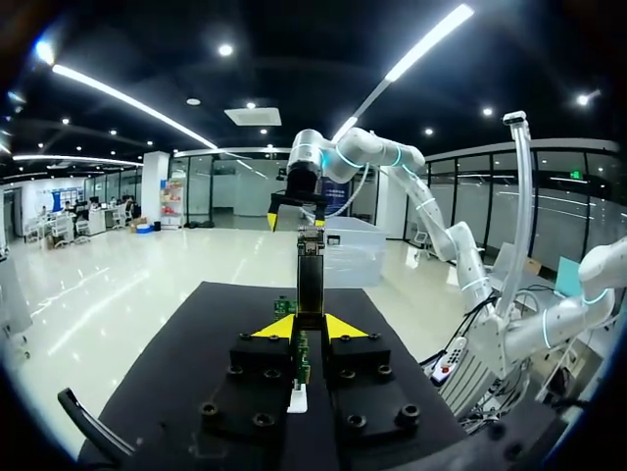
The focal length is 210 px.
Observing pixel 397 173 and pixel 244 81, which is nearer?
pixel 397 173

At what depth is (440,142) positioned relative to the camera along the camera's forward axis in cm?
365.6

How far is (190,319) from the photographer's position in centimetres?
50.9

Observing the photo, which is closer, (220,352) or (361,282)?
(220,352)

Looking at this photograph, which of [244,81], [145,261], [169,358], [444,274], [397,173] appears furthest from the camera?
[444,274]

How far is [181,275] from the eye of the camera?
2.399 m

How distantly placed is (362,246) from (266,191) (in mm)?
3864

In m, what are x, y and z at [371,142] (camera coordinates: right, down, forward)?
(0.167, -0.286, 0.553)

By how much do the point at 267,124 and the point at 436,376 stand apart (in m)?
4.350

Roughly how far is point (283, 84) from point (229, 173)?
3.571 metres

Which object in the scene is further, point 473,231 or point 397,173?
point 473,231

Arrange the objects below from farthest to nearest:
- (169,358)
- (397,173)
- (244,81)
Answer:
(244,81), (397,173), (169,358)

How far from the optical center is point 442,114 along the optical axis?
2477 mm

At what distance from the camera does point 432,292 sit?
252.1 cm

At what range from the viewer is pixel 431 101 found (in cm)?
221.8

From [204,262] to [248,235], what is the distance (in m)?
2.060

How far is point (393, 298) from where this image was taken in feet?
7.769

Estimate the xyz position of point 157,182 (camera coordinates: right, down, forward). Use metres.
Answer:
(-4.746, -1.703, 4.671)

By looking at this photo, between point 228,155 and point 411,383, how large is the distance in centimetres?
624.8

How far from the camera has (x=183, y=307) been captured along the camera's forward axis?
557mm

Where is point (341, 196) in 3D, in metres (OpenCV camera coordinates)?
(0.670, -1.096, 5.273)

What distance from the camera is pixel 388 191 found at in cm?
525.1

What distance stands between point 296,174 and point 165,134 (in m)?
5.607
